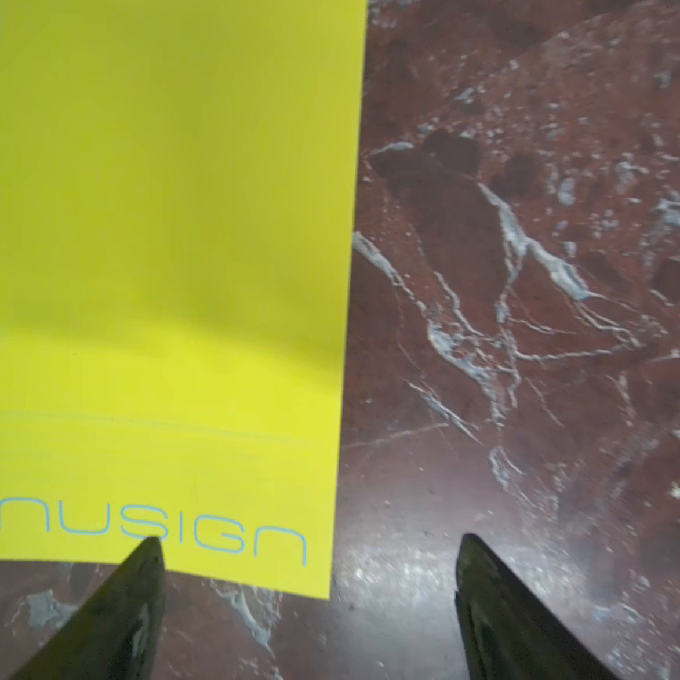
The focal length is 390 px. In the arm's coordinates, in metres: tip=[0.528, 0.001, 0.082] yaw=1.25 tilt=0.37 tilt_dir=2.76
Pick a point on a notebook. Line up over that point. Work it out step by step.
Notebook: at (145, 254)
Going straight down, the gripper lands at: (306, 454)
Gap right in the image ~ -0.058 m
Gap up in the image ~ 0.071 m
Image right, in the arm's axes = (cos(yaw), sin(yaw)) = (cos(1.25), sin(1.25)) = (0.315, 0.949)
Image up, in the arm's axes = (-sin(yaw), cos(yaw)) = (-0.949, 0.315)
Move = gap right * image right + gap up * image up = -0.058 * (0.315, 0.949) + 0.071 * (-0.949, 0.315) = (-0.086, -0.033) m
Target = tip + move = (0.528, 0.001) + (-0.086, -0.033) = (0.442, -0.032) m
Length of the move = sqrt((-0.086)**2 + (-0.033)**2) = 0.092 m
Lined up already (within 0.02 m)? 0.092 >= 0.02, so no
